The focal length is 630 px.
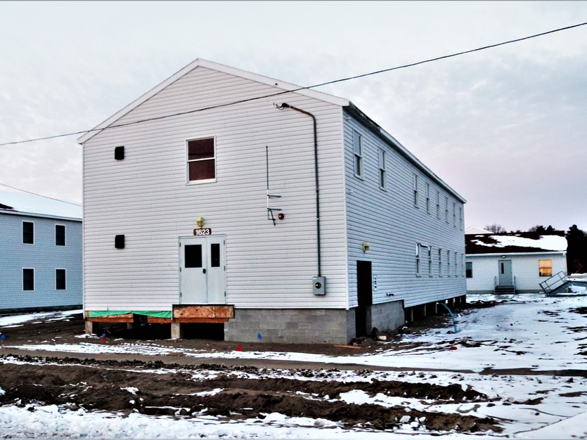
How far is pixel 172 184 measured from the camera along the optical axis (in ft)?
62.1

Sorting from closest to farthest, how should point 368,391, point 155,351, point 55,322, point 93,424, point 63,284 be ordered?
point 93,424 → point 368,391 → point 155,351 → point 55,322 → point 63,284

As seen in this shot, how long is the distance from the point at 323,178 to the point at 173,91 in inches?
222

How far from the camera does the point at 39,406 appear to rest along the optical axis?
30.1ft

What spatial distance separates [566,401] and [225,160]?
1198cm

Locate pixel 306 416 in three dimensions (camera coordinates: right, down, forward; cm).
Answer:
(16, 256, 827)

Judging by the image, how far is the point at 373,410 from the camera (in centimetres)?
835

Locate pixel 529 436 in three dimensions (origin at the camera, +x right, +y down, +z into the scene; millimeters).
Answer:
(2562, 2352, 6934)

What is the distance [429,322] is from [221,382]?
15019 mm

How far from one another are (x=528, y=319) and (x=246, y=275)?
1176 centimetres

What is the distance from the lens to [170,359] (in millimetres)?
14036

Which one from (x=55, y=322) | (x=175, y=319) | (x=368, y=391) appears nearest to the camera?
(x=368, y=391)

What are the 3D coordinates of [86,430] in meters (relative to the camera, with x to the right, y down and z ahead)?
(-2.53, 2.57, 7.69)

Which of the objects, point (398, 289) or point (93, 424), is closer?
point (93, 424)

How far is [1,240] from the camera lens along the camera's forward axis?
3448 cm

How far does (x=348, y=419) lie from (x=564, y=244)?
45094 millimetres

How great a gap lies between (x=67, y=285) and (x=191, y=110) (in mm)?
23394

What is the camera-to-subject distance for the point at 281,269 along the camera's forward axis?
17325 mm

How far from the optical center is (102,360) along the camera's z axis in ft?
45.6

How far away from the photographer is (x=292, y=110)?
17.5 metres

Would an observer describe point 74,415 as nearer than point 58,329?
Yes

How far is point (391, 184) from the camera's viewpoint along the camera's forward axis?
2193cm
